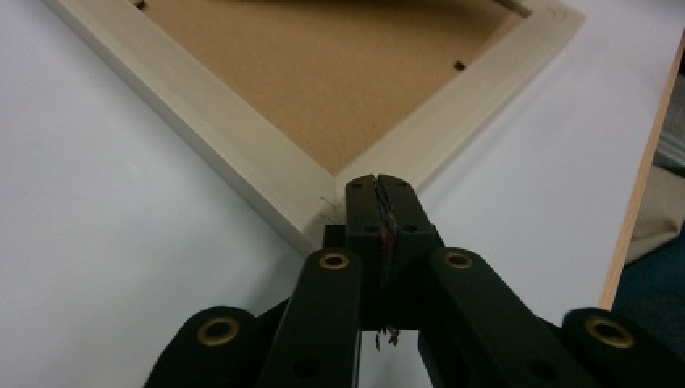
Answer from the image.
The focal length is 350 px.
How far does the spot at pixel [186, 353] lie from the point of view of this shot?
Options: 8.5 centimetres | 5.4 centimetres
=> 5.4 centimetres
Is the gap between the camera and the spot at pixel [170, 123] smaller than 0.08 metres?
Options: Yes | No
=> No
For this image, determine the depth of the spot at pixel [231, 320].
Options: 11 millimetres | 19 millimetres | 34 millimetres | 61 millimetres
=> 61 millimetres
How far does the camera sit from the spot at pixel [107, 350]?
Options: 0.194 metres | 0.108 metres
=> 0.108 metres
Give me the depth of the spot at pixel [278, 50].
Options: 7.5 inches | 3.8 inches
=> 7.5 inches
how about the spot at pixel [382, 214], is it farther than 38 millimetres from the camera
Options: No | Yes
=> Yes
